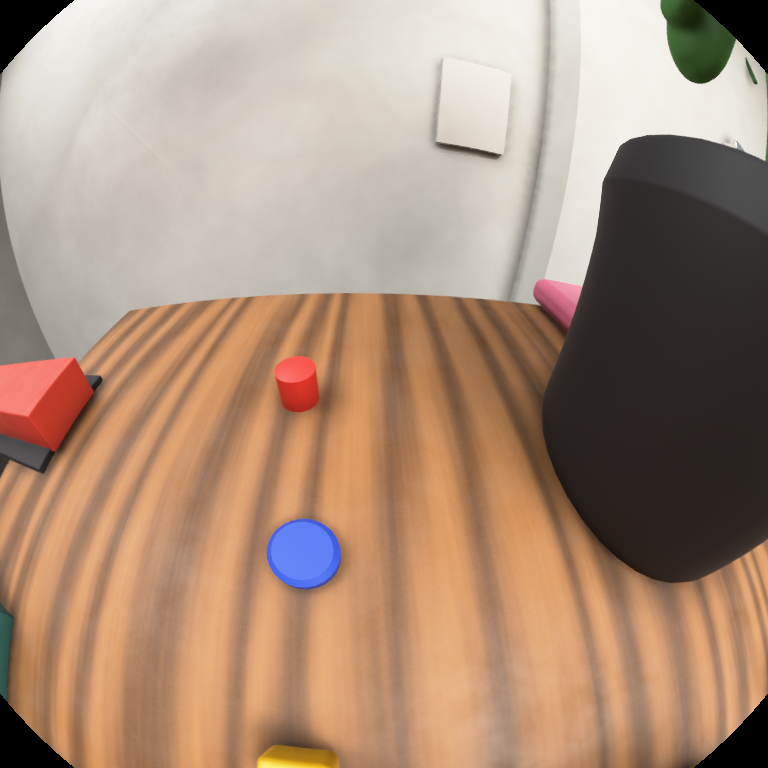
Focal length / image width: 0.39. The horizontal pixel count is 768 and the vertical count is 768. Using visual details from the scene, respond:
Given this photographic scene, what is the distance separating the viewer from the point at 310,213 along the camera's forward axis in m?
0.669

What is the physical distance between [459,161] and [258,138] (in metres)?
0.512

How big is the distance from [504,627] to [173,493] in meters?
0.258

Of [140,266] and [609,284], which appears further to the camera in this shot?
[140,266]

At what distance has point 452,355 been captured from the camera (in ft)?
1.137

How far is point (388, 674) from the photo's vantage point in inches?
4.36

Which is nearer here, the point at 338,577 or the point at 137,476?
the point at 338,577

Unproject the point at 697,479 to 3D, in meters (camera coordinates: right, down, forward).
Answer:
(0.176, 0.054, 0.093)

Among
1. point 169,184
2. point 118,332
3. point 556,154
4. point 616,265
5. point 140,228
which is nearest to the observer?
point 616,265

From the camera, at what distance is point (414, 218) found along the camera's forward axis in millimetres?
698

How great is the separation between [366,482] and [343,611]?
97 mm

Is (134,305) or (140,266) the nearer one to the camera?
(140,266)

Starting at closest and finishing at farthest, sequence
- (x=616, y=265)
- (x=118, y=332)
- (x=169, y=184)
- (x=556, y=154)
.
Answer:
(x=616, y=265) < (x=118, y=332) < (x=556, y=154) < (x=169, y=184)

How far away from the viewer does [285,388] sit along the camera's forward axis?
0.808 ft

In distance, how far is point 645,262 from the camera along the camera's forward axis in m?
0.113

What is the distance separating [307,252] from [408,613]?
2.657ft

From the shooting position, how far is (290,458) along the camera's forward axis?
0.226m

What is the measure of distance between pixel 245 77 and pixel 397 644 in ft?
3.292

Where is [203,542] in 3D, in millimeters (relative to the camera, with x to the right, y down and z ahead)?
(-127, 111, 162)

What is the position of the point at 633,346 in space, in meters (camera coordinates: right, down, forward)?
(0.149, -0.022, 0.132)

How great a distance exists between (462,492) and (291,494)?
0.419 feet

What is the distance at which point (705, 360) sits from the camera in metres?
0.084

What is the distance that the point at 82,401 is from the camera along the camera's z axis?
0.228 meters
